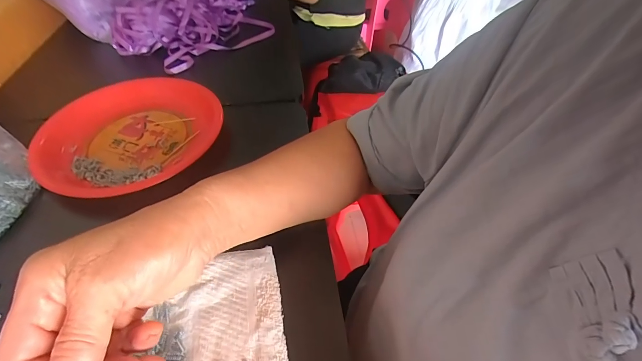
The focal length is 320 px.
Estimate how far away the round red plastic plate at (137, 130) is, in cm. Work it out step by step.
Edges: (29, 167), (222, 108)
Physical size ~ 27.0 cm
Size in pixels = sqrt((222 - 29)**2 + (167 - 108)**2) = 202 px
Distance = focal length * physical size / size in pixels = 320 * 27.0 / 202 = 42.8 cm
